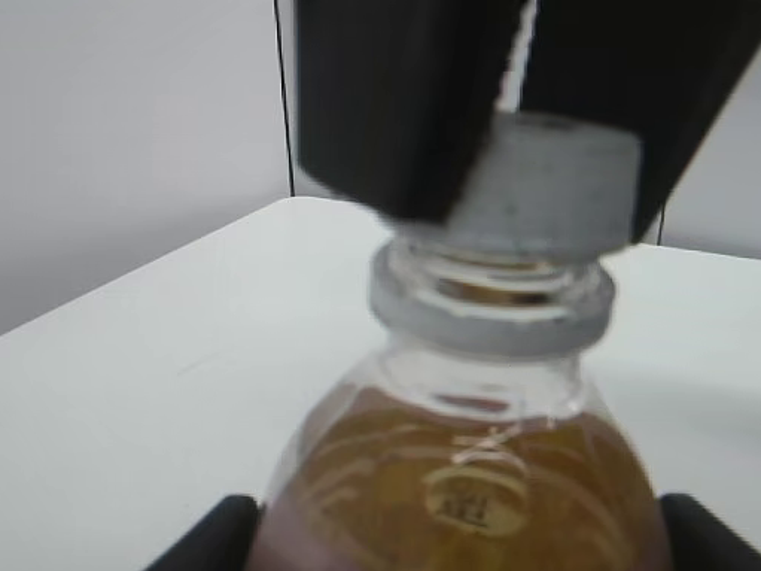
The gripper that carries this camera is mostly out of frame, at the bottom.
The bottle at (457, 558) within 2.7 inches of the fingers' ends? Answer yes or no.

yes

